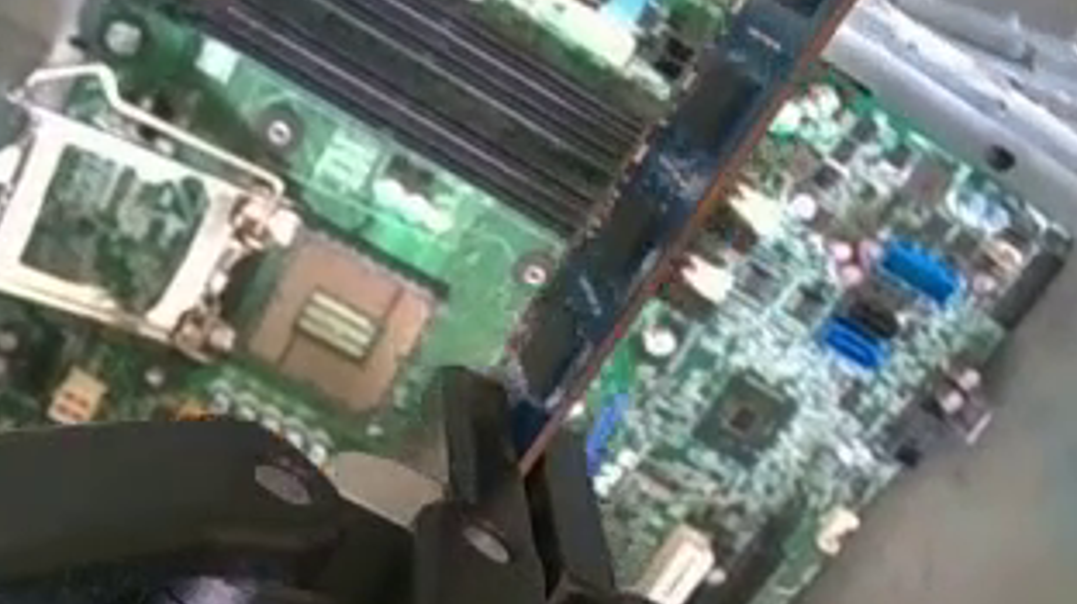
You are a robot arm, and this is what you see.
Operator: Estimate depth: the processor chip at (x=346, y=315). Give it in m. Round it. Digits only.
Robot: 0.36
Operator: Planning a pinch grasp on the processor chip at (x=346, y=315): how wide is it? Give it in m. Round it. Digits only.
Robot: 0.04
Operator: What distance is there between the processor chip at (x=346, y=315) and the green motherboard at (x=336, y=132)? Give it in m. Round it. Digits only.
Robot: 0.05
